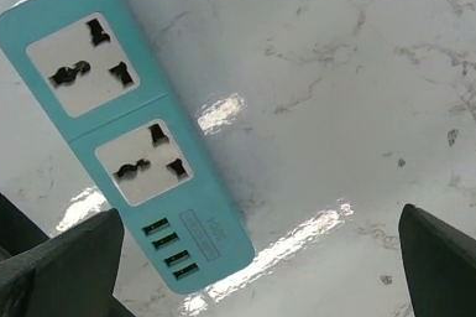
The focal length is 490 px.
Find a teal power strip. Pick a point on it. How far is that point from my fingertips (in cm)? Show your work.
Where the fingertips would meet: pixel (258, 222), depth: about 14.9 cm
Teal power strip: pixel (77, 47), depth: about 19.2 cm
Forward = object depth - fingertip depth = 19.2 - 14.9 = 4.3 cm
Right of the fingertips: about -7.3 cm
Down from the fingertips: about -6.4 cm
Distance = sqrt(forward^2 + right^2 + down^2) = sqrt(4.3^2 + (-7.3)^2 + (-6.4)^2) = 10.6 cm
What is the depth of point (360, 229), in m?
0.300
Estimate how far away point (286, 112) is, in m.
0.256
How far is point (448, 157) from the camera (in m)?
0.291
